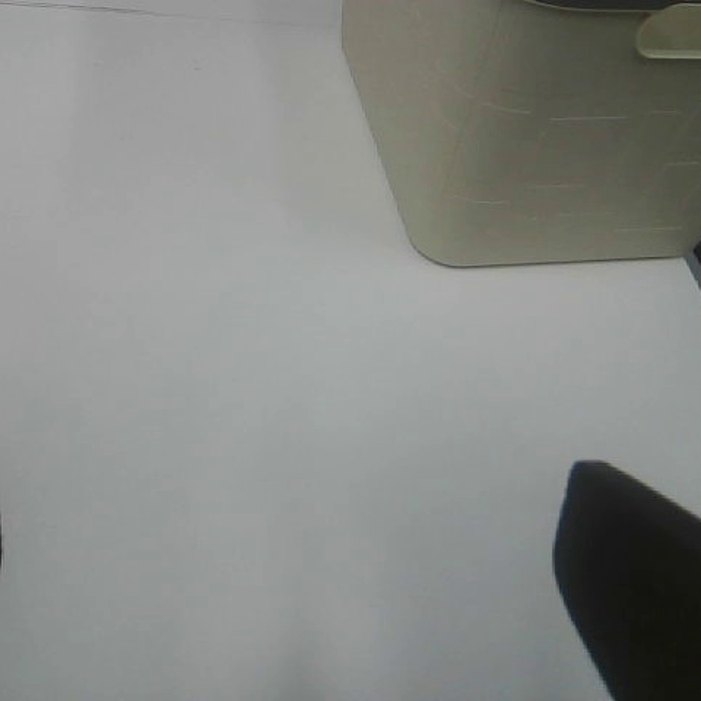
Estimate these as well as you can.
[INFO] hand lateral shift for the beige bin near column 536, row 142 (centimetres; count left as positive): -15
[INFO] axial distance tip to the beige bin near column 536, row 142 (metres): 0.31
